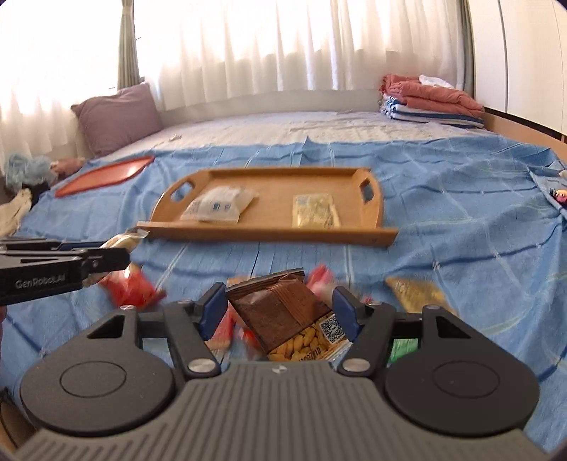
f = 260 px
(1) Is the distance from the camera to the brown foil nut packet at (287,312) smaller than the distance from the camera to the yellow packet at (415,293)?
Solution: Yes
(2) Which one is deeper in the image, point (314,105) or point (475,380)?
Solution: point (314,105)
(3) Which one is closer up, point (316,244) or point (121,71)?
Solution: point (316,244)
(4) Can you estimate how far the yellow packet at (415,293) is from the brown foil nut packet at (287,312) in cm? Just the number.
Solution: 15.9
